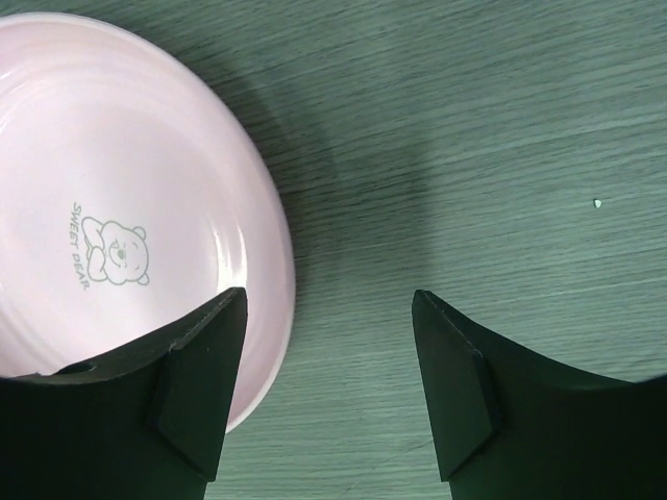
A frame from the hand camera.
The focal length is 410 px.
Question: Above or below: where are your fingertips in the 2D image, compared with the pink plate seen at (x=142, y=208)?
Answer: below

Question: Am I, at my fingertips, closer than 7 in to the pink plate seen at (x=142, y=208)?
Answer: yes

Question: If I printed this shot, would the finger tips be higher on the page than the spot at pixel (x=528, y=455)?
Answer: yes

